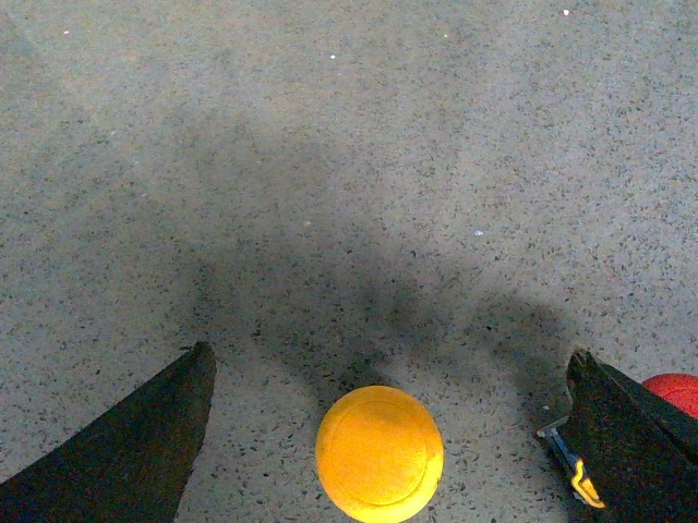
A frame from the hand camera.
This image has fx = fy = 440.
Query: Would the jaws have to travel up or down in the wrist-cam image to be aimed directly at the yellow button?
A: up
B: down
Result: B
